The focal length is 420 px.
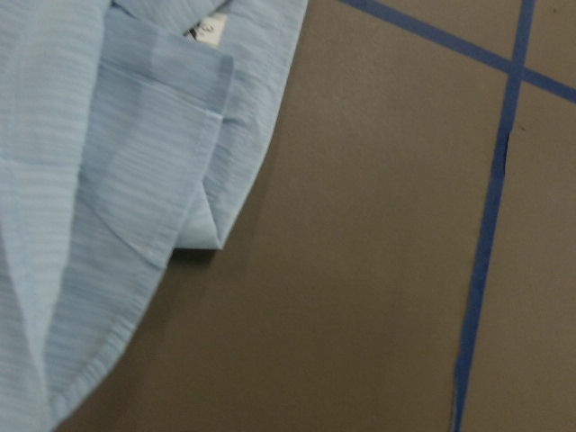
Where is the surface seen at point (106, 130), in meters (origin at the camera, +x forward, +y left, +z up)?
(0.199, 0.087, 0.040)

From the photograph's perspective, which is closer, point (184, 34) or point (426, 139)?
point (184, 34)

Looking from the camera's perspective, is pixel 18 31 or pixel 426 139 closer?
pixel 18 31

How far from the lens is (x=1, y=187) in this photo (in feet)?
0.585

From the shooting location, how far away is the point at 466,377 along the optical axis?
222mm

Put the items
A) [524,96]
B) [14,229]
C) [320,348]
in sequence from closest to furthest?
[14,229]
[320,348]
[524,96]

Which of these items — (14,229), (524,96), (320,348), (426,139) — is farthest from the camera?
(524,96)

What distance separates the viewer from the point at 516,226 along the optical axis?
0.245 metres

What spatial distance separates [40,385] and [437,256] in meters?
0.202

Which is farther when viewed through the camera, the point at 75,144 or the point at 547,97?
the point at 547,97

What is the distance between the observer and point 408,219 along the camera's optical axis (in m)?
0.230

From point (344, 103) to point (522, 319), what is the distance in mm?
159

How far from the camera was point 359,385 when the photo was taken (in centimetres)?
20.9

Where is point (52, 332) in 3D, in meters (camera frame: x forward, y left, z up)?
(0.180, 0.102, -0.051)

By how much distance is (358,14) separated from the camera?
0.808 ft

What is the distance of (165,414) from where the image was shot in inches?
7.38

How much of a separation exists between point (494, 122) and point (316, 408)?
0.194 meters

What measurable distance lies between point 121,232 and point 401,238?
0.144 m

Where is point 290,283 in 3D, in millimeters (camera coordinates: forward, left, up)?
(210, -1, -35)

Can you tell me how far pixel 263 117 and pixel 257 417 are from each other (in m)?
0.149

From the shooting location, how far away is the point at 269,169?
8.60 inches

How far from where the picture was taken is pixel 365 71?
241 mm

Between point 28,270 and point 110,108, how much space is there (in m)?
0.083
